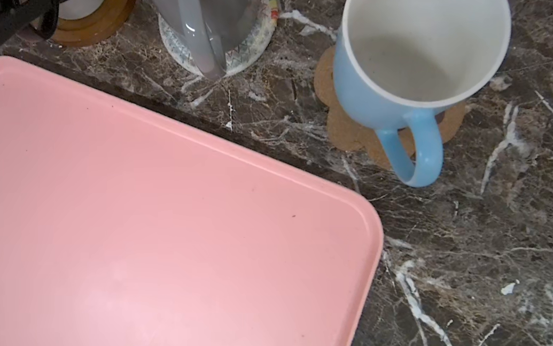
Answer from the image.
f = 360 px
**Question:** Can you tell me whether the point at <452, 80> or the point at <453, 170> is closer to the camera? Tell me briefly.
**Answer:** The point at <452, 80> sits closer.

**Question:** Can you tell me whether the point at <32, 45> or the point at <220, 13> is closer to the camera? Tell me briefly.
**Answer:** The point at <220, 13> sits closer.

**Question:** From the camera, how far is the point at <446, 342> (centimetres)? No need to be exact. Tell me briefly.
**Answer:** That's 29 cm.

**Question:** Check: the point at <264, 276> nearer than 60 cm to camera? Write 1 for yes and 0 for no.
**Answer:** 1

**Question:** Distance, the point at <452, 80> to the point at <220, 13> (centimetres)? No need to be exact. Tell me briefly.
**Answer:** Around 16 cm.

